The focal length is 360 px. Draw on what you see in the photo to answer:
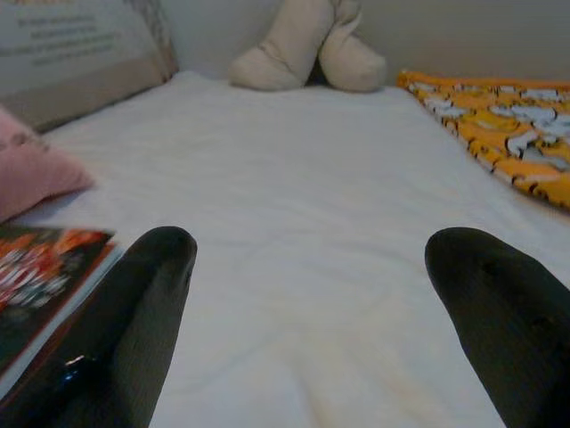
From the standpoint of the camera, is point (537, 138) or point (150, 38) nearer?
point (537, 138)

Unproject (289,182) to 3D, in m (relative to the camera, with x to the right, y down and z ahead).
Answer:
(0.008, -0.045, 0.541)

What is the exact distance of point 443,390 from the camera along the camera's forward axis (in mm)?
257

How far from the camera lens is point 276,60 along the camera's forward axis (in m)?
1.07

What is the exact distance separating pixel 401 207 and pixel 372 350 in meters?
0.25

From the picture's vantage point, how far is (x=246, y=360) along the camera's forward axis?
272mm

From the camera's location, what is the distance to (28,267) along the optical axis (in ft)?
1.06

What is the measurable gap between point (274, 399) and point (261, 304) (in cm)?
8.6

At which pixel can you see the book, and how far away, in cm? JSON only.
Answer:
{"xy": [40, 276], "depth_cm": 31.3}

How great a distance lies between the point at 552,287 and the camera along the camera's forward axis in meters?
0.07

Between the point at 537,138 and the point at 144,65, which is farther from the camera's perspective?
the point at 144,65

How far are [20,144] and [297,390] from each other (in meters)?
0.38

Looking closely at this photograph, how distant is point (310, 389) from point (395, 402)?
0.193ft

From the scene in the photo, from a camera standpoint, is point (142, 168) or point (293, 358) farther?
point (142, 168)

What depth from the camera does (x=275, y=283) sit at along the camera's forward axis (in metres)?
0.34

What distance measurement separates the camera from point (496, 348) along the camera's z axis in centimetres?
7.4

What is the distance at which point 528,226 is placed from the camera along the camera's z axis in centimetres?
44.7

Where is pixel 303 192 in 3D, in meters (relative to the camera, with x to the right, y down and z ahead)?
(0.026, -0.029, 0.514)
